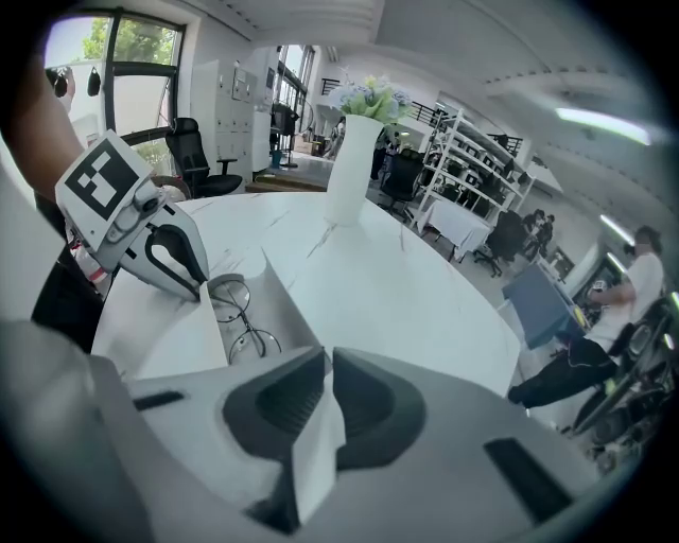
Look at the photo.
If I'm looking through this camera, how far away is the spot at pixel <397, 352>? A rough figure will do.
7 in
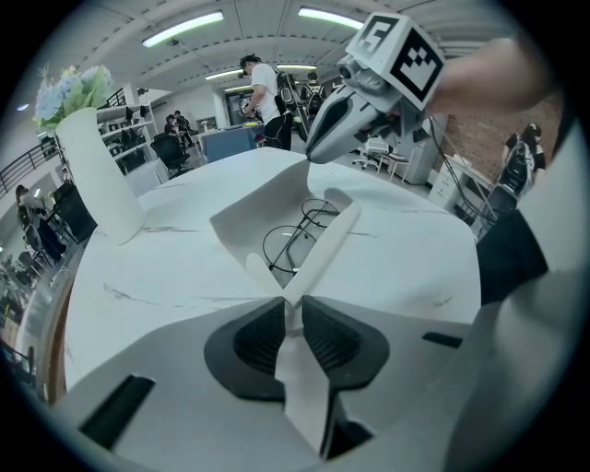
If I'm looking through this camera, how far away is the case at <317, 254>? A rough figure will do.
6 in
